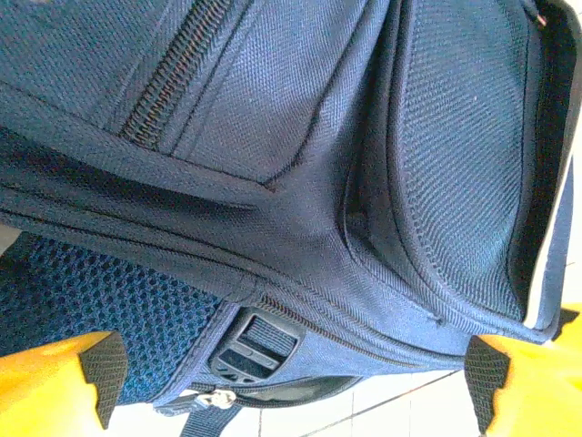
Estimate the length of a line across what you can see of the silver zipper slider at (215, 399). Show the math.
Physical size: about 1.7 cm
Opposite edges: (196, 399), (235, 399)
Size in the image = 235 - 196 = 39 px
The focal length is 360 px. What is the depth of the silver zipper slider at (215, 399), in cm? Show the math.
Depth = focal length * physical size / size in the image = 360 * 1.7 / 39 = 15.7 cm
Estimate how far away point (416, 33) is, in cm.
12.3
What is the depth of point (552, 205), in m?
0.166
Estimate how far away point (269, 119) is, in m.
0.096
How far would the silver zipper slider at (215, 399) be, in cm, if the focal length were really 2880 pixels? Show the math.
Depth = focal length * physical size / size in the image = 2880 * 1.7 / 39 = 125.5 cm
